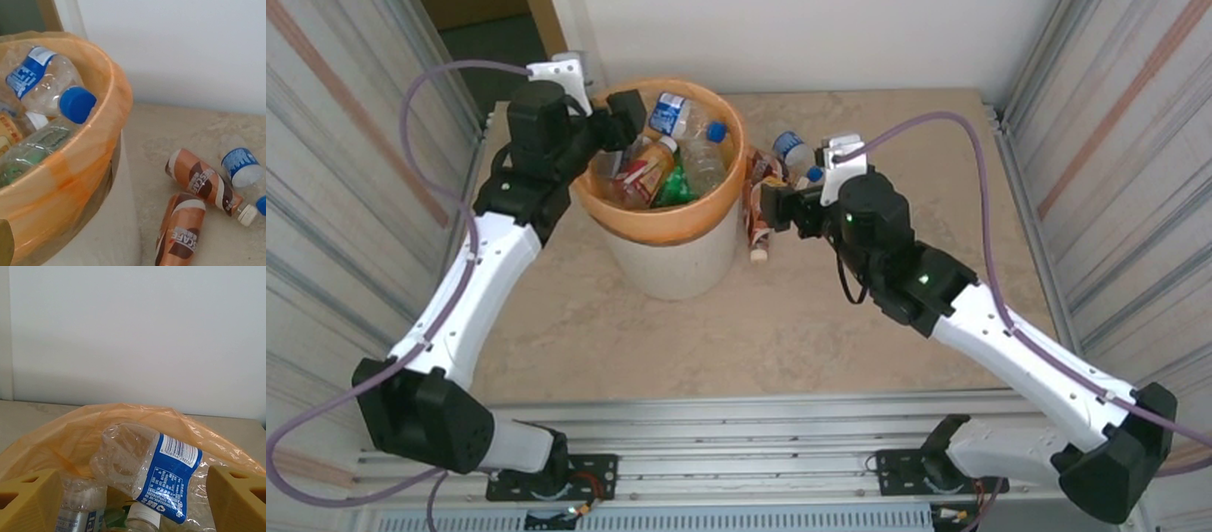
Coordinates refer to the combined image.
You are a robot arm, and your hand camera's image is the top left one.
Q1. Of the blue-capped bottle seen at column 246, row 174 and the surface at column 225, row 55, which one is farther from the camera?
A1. the surface at column 225, row 55

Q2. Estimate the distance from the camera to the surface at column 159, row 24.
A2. 59.9 cm

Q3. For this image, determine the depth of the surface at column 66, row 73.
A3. 28.1 cm

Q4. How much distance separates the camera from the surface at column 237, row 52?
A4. 56.6 cm

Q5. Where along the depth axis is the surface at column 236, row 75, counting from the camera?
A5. 59.9 cm

